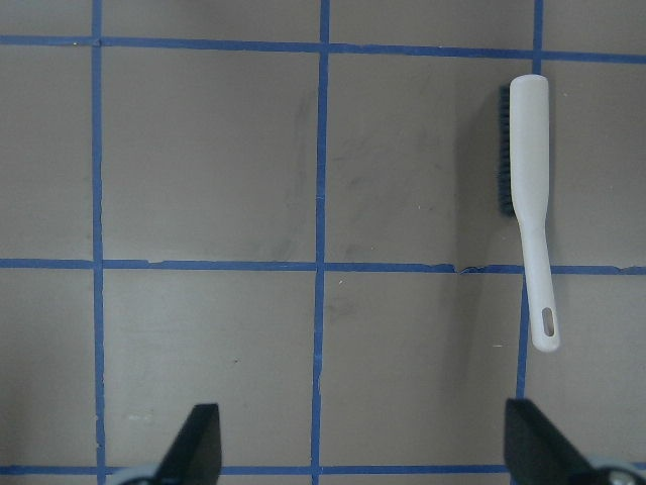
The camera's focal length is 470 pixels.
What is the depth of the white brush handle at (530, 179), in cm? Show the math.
Physical size ≈ 28.1 cm
Opposite edges: (526, 75), (539, 349)
Size in pixels = sqrt((539 - 526)^2 + (349 - 75)^2) = 274 px
Distance = focal length * physical size / size in pixels = 470 * 28.1 / 274 = 48.2 cm
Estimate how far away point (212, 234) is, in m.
0.522
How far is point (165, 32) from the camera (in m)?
0.503
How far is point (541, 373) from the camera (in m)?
0.550
